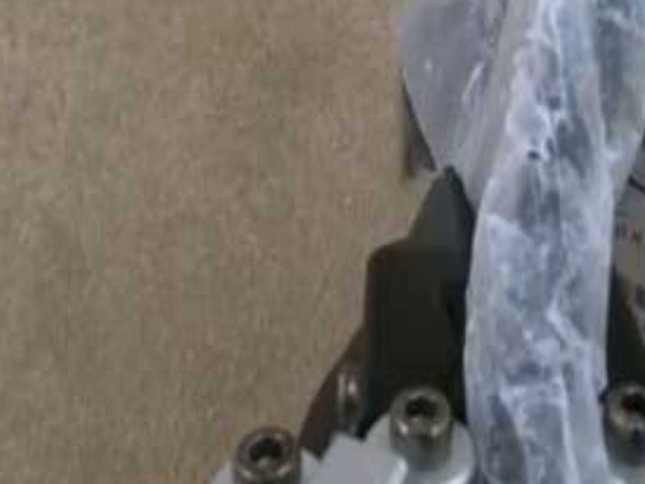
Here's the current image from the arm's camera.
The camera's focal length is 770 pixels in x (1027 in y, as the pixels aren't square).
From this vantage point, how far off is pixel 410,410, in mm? 98 mm
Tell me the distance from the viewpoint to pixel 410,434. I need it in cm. 9.4 cm
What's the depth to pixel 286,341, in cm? 41.4 cm
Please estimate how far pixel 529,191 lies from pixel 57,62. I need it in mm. 414 mm
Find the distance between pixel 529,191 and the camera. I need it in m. 0.100 m
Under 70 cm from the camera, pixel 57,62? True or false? true
